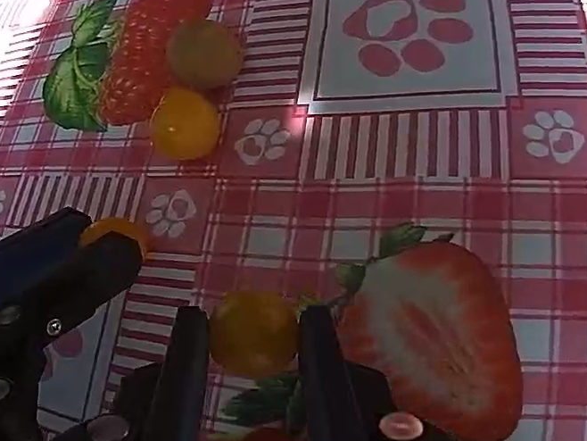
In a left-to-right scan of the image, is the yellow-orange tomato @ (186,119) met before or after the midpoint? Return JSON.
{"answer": "before"}
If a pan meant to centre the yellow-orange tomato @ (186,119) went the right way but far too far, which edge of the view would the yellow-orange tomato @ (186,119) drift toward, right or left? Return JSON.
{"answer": "right"}
